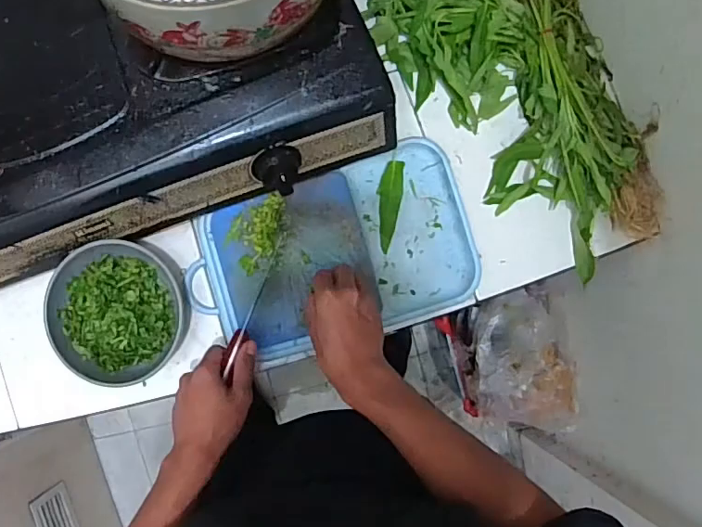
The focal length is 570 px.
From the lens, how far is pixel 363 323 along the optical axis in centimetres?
54.9

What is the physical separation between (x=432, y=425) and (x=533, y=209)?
1.102 ft

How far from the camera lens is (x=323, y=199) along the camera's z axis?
2.152ft

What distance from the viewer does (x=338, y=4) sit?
0.571 m

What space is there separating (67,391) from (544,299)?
0.917 m

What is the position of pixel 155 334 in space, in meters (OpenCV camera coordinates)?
(-0.220, 0.082, 0.618)

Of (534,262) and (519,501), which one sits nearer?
(519,501)

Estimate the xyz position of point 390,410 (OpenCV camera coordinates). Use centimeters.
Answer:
(3.9, 13.4, 51.5)

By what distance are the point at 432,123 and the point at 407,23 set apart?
13.0cm

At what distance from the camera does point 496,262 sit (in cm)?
70.2

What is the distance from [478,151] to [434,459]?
399 mm

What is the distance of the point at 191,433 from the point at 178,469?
4.0 centimetres

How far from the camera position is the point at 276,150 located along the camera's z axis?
58.9 cm

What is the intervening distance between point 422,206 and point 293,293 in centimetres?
18.8

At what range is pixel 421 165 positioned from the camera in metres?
0.690

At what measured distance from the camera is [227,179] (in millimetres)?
591

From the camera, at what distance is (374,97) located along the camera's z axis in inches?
23.11

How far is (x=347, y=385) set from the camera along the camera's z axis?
534 millimetres

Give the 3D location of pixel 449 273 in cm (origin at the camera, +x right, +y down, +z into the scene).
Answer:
(11.9, 1.3, 68.5)

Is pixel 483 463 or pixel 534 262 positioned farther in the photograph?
pixel 534 262
